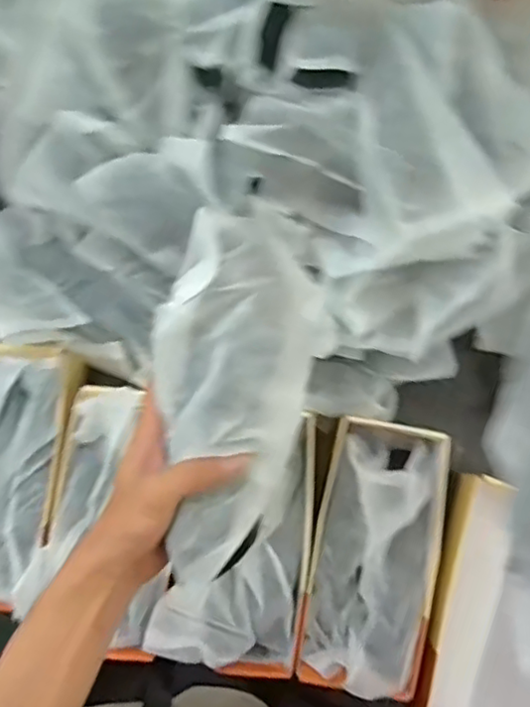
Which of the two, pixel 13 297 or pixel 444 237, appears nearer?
pixel 444 237

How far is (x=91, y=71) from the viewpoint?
0.619m

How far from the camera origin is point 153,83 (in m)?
0.602

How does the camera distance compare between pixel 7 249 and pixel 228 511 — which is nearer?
pixel 228 511

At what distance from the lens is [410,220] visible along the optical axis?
579mm

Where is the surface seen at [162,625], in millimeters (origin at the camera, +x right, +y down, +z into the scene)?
(-103, 275, 652)

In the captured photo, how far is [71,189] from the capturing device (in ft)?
2.134

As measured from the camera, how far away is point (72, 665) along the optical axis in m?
0.405

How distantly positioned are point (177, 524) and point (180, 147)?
0.384m

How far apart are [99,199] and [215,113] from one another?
0.502 feet

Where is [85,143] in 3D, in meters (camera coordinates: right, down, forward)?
(-0.180, -0.214, 0.621)

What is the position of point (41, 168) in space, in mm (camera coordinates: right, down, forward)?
(-235, -197, 651)

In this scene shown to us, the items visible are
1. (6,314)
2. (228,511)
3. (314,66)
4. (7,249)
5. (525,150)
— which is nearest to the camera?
(228,511)

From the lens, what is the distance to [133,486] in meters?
0.402

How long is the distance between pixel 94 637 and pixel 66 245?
490 millimetres

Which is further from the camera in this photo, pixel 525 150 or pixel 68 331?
pixel 68 331

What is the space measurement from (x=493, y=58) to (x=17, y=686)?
70.5 cm

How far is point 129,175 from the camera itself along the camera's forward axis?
2.055 ft

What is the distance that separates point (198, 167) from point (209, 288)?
280mm

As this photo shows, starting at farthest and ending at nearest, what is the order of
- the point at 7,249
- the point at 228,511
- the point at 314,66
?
the point at 7,249 > the point at 314,66 > the point at 228,511

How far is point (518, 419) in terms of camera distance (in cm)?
49.1

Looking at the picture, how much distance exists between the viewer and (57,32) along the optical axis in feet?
2.061

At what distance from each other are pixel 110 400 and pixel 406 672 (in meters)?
0.432
